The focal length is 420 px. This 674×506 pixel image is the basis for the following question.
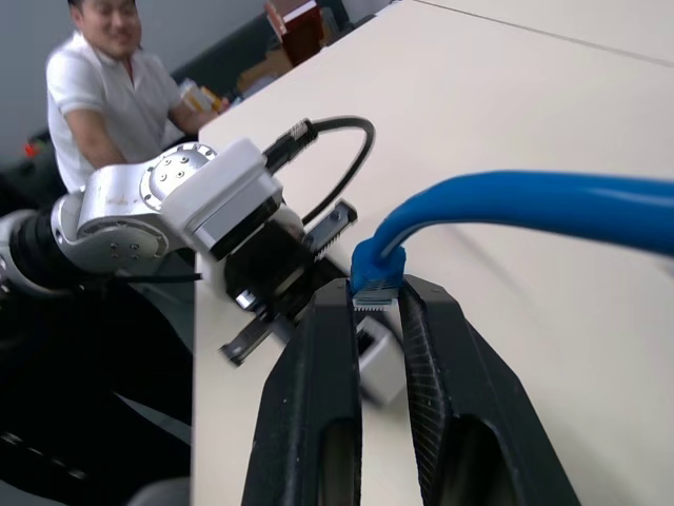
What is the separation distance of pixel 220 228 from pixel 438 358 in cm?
11.9

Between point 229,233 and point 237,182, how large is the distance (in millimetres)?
21

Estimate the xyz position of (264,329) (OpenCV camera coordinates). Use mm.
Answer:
(-36, 40, 218)

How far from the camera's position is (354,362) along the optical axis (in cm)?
6.7

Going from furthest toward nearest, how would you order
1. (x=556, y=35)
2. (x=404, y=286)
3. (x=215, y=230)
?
(x=556, y=35), (x=215, y=230), (x=404, y=286)

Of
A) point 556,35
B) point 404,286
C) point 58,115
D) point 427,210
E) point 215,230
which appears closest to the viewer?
point 427,210

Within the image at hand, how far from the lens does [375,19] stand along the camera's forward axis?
0.629m

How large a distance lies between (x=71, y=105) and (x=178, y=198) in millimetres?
957

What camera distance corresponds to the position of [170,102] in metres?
1.098

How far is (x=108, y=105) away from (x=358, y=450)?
1114 millimetres

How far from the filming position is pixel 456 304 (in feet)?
0.256

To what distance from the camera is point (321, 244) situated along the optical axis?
0.705 ft

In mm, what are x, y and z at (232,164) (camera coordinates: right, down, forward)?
(-40, -35, 161)

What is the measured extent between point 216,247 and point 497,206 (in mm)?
134

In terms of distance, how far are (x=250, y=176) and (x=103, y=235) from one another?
0.406 ft

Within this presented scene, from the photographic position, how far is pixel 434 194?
0.062m

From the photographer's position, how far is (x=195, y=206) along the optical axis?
0.155m

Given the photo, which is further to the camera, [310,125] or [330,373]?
[310,125]

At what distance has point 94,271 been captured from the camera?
0.266 meters

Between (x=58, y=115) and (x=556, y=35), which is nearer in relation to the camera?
(x=556, y=35)

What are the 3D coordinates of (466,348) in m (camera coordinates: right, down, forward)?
(0.022, 0.016, 0.068)

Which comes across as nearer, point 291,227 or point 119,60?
point 291,227

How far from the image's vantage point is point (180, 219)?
0.508 feet
